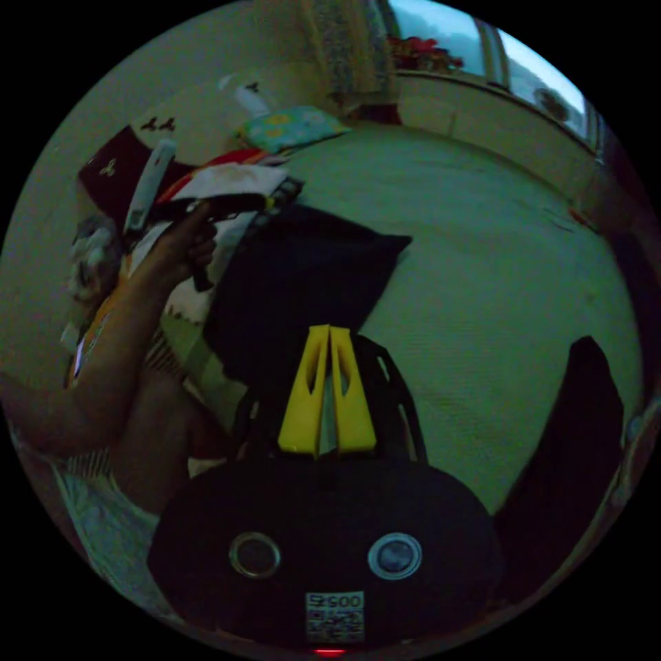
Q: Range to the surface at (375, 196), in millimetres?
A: about 398 millimetres
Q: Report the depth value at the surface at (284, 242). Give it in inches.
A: about 13.3 inches
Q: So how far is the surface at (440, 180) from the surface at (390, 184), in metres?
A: about 0.181 metres
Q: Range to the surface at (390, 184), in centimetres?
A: about 41.7 centimetres
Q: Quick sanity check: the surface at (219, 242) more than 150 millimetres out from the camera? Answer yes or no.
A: yes
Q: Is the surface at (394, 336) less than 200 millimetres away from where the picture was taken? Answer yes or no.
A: no
